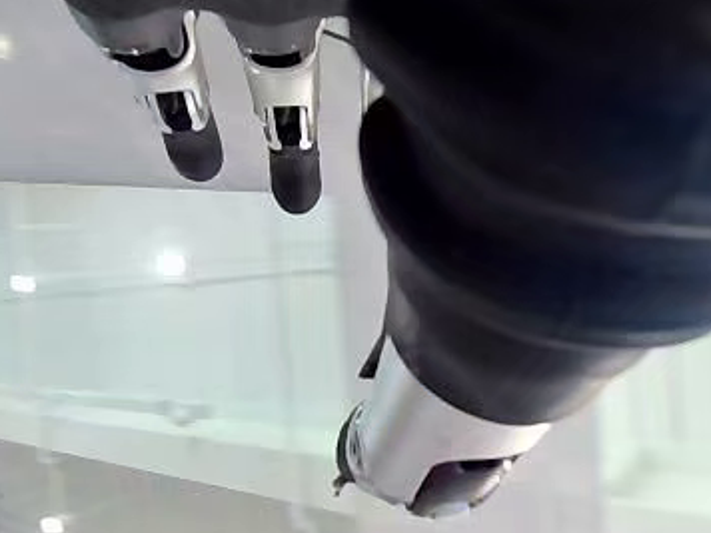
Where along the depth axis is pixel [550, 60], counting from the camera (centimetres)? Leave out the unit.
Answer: 6.0
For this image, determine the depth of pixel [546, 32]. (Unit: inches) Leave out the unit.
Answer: 2.3
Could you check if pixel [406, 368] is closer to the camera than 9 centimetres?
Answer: no
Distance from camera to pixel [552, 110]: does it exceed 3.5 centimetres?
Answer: yes
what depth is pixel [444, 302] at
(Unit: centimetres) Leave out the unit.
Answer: 8.6
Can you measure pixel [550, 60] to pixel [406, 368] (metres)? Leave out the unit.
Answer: 0.078
